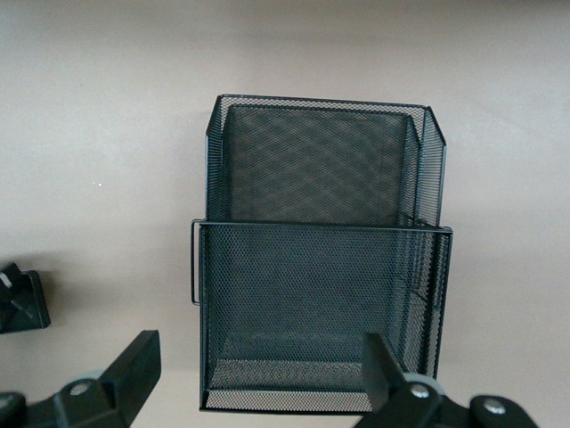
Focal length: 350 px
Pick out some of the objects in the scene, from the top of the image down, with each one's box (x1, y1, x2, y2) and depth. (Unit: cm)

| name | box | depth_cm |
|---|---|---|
| black mesh metal basket | [194, 95, 452, 414] | 47.7 |
| black plastic part | [0, 263, 51, 333] | 46.4 |

